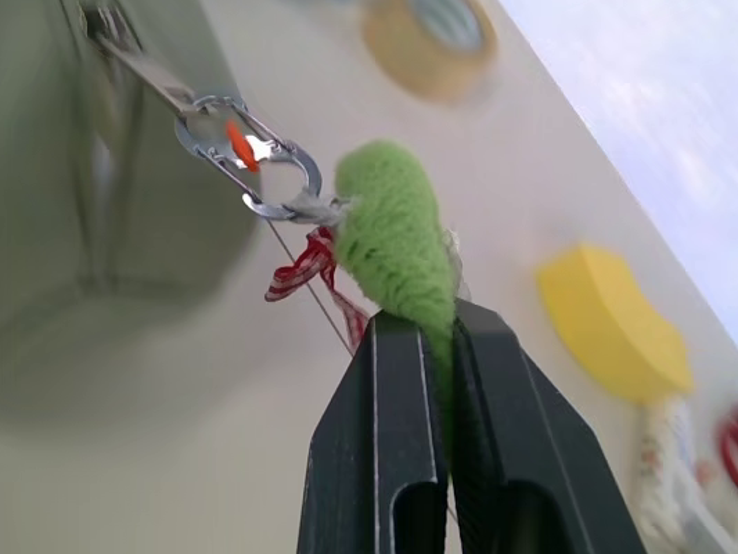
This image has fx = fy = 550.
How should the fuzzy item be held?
Grip it gently but securely by its soft body, so the fabric isn't crushed and the attached clip doesn't snag.

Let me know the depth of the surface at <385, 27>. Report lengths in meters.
0.424 meters

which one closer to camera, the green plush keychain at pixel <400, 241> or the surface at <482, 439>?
the surface at <482, 439>

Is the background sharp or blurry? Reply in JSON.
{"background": "blurry"}

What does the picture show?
A dark gripper holds a fuzzy green item with a metal clip and a red ribbon above a pale surface, with a roll of tape and a yellow object blurred in the background.

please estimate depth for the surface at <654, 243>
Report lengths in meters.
0.594 meters

